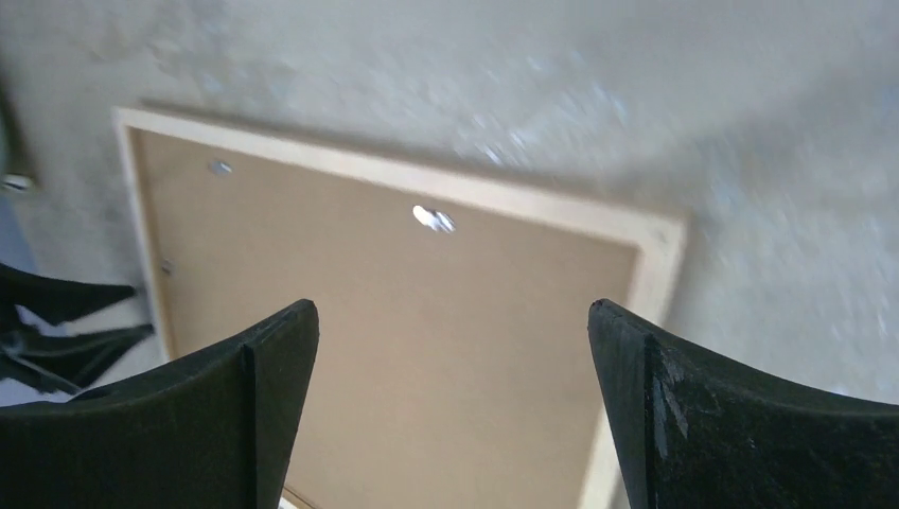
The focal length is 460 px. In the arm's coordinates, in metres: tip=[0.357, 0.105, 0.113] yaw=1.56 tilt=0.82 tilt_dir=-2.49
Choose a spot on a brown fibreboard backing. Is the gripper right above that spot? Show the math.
Brown fibreboard backing: at (454, 402)
Where the gripper would land: (563, 247)
Offset right in the picture ≈ -0.067 m
Offset up in the picture ≈ -0.112 m
Picture right, in the arm's axes = (cos(yaw), sin(yaw)) = (cos(1.56), sin(1.56)) = (0.011, 1.000)
Picture up, in the arm's axes = (-sin(yaw), cos(yaw)) = (-1.000, 0.011)
Move = offset right × picture right + offset up × picture up = -0.067 × (0.011, 1.000) + (-0.112) × (-1.000, 0.011) = (0.111, -0.068) m
Goal = tip + move = (0.357, 0.105) + (0.111, -0.068) = (0.468, 0.037) m
Distance to move = √(0.111² + (-0.068)²) = 0.130 m
Lined up (within 0.02 m)? 0.130 ≥ 0.02, so no
